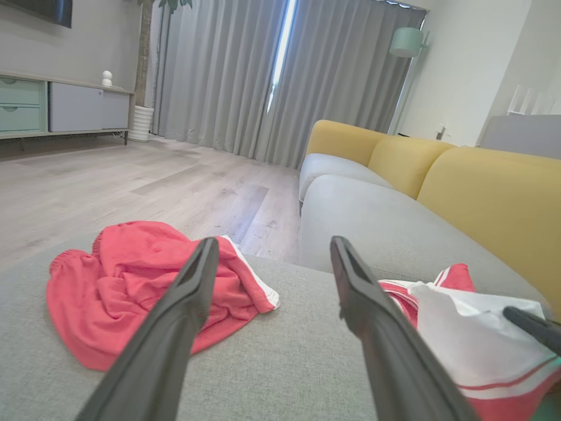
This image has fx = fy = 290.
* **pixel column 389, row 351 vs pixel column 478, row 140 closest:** Pixel column 389, row 351.
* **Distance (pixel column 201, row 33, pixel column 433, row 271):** 147.3 inches.
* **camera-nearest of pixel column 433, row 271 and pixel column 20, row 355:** Pixel column 20, row 355.
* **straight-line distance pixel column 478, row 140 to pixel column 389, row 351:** 82.0 inches.
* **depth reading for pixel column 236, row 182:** 94.0 inches.
